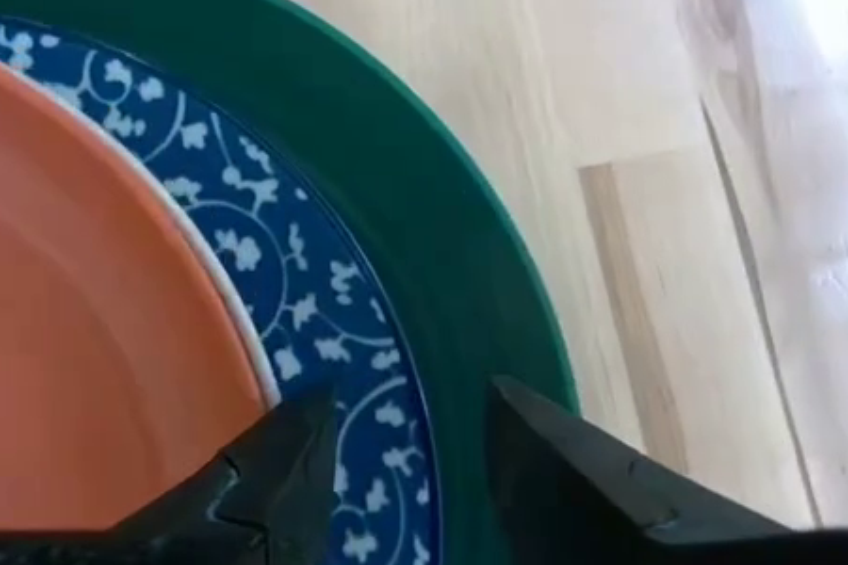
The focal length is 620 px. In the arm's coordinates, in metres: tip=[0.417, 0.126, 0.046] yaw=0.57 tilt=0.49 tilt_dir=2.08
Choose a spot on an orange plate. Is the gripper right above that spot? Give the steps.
Orange plate: at (12, 375)
Spot straight below the gripper: (423, 400)
Error right in the picture ≈ -0.082 m
Error up in the picture ≈ 0.004 m
Picture right, in the arm's axes = (cos(yaw), sin(yaw)) = (cos(0.57), sin(0.57)) = (0.842, 0.540)
Picture up, in the arm's axes = (-sin(yaw), cos(yaw)) = (-0.540, 0.842)
Move = error right · picture right + error up · picture up = -0.082 · (0.842, 0.540) + 0.004 · (-0.540, 0.842) = (-0.071, -0.041) m
New position = tip + move = (0.417, 0.126) + (-0.071, -0.041) = (0.346, 0.085) m
Distance to move = √((-0.071)² + (-0.041)²) = 0.082 m
Lined up (within 0.02 m)? 0.082 ≥ 0.02, so no
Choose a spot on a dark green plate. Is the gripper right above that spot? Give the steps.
Dark green plate: at (276, 66)
Spot straight below the gripper: (423, 400)
Error right in the picture ≈ -0.032 m
Error up in the picture ≈ 0.074 m
Picture right, in the arm's axes = (cos(yaw), sin(yaw)) = (cos(0.57), sin(0.57)) = (0.842, 0.540)
Picture up, in the arm's axes = (-sin(yaw), cos(yaw)) = (-0.540, 0.842)
Move = error right · picture right + error up · picture up = -0.032 · (0.842, 0.540) + 0.074 · (-0.540, 0.842) = (-0.067, 0.045) m
New position = tip + move = (0.417, 0.126) + (-0.067, 0.045) = (0.350, 0.171) m
Distance to move = √((-0.067)² + 0.045²) = 0.081 m
Lined up (within 0.02 m)? 0.081 ≥ 0.02, so no
